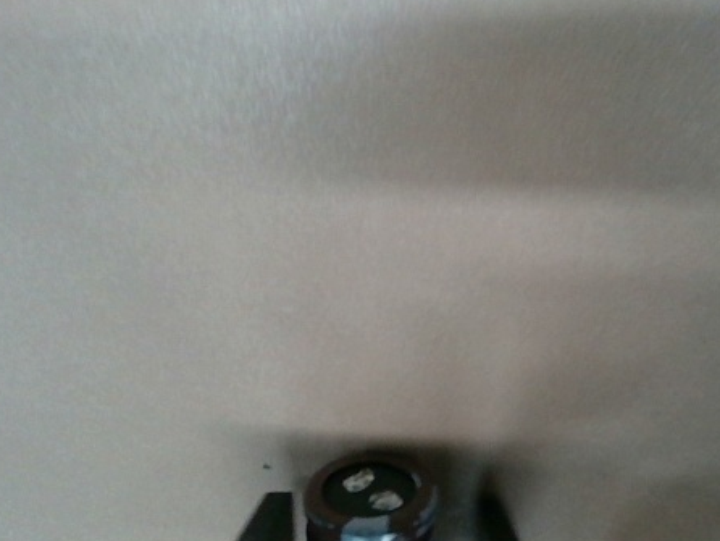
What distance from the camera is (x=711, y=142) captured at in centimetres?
11.3

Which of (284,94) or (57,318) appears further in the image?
(57,318)

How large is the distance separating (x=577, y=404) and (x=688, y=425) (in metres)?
0.03

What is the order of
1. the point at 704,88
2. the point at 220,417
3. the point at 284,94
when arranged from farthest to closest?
the point at 220,417 > the point at 284,94 > the point at 704,88

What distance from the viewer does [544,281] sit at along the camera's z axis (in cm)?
12.8

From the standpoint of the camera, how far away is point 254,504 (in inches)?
6.42

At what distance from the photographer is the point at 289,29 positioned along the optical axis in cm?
12.7

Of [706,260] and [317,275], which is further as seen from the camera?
[317,275]

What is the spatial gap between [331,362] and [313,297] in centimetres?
1.6

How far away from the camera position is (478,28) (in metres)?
0.12

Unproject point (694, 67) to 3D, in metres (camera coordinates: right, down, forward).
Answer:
(0.061, -0.037, 0.110)

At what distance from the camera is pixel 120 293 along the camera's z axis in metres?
0.15

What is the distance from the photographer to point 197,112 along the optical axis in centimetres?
13.6

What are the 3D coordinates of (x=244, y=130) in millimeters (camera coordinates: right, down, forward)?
(-24, -29, 135)

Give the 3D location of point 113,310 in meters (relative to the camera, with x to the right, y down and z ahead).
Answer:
(-0.059, 0.010, 0.156)

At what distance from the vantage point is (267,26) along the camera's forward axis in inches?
5.03

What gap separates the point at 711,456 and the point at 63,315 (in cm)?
15.6

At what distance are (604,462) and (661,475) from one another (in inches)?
0.51

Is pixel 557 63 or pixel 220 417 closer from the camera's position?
pixel 557 63

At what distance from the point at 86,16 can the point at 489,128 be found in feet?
0.28

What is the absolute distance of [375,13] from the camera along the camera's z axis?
12.2 cm

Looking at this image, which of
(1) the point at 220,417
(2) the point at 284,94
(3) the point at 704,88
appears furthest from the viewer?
(1) the point at 220,417
